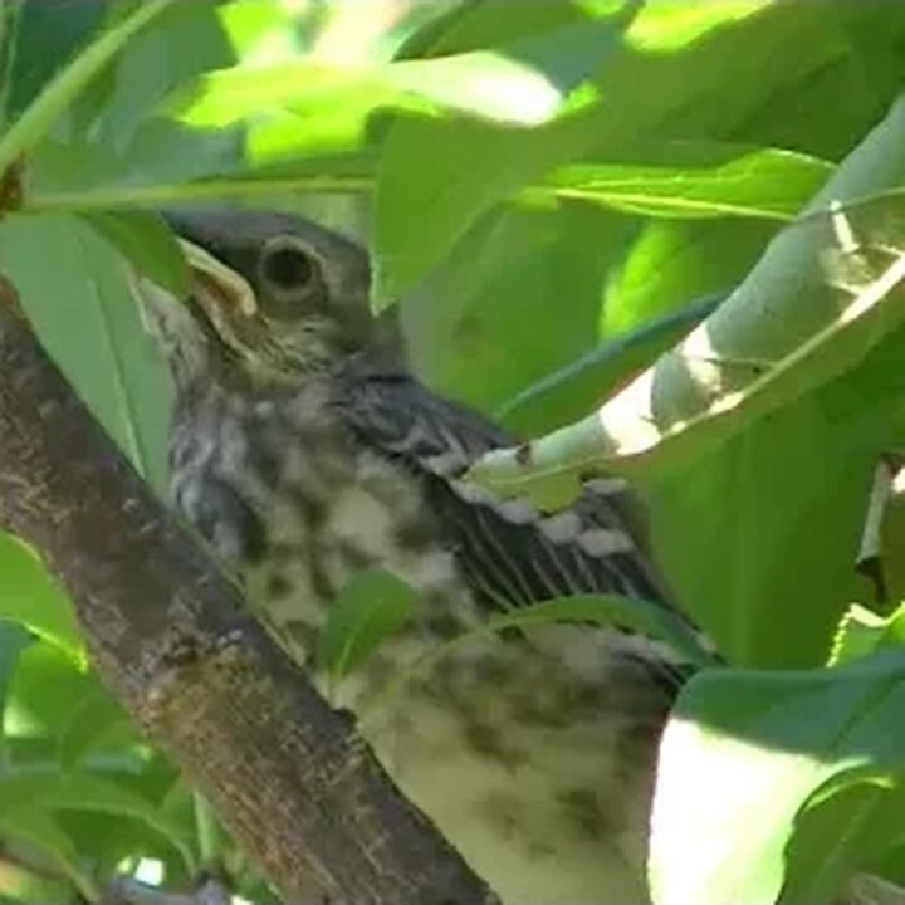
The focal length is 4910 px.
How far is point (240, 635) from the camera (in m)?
0.726
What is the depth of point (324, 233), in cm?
109.9
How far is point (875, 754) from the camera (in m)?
0.647
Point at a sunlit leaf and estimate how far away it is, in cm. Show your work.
Location: (696, 182)
Edge pixels: (526, 192), (831, 172)
Size in the image = sqrt((831 - 526)^2 + (192 - 172)^2) = 306 px
Physical size: about 4.6 cm
Distance from the camera = focal length * physical size / size in the image = 4910 * 4.6 / 306 = 73.8 cm
